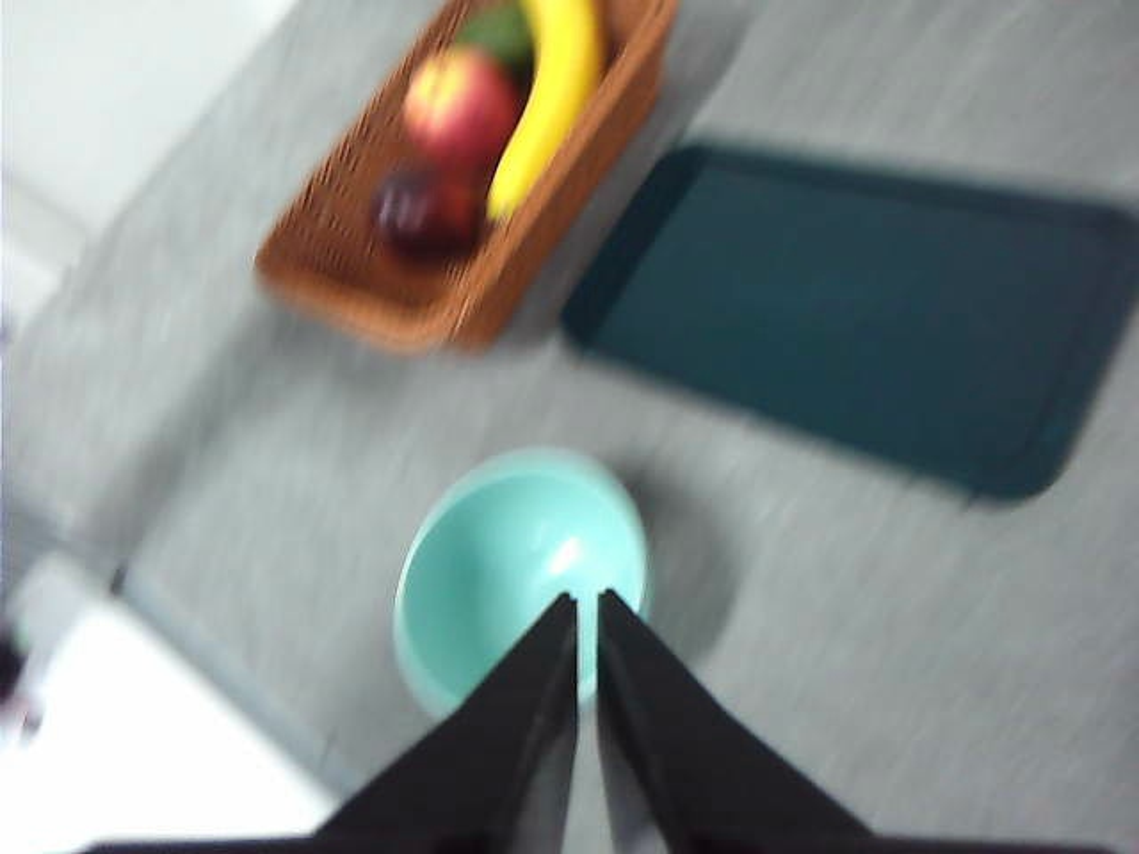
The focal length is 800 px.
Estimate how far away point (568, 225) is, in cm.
50.4
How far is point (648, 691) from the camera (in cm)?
8.9
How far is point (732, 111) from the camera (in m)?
0.50
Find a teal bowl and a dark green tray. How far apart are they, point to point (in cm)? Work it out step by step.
Teal bowl: pixel (536, 525), depth ≈ 38.6 cm
Dark green tray: pixel (931, 324), depth ≈ 38.1 cm
Offset in the image plane ≈ 21.0 cm
Depth offset = 38.6 − 38.1 = 0.5 cm
Total distance = √(offset in the image plane² + depth offset²) = √(21.0² + 0.5²) = 21.0 cm
